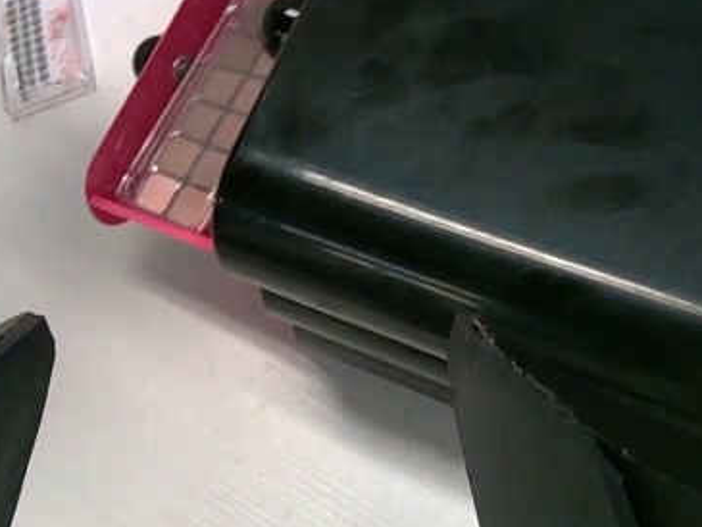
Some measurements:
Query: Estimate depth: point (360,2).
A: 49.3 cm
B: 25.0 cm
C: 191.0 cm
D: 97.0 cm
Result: B: 25.0 cm
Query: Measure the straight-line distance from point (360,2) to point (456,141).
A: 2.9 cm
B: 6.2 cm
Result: B: 6.2 cm
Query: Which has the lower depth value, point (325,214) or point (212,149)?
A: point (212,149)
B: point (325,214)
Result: B: point (325,214)
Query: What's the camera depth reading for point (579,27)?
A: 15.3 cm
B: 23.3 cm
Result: B: 23.3 cm
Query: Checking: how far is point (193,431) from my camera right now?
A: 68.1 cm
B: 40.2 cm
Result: B: 40.2 cm
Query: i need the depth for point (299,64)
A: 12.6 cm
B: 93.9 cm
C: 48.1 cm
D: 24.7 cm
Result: D: 24.7 cm
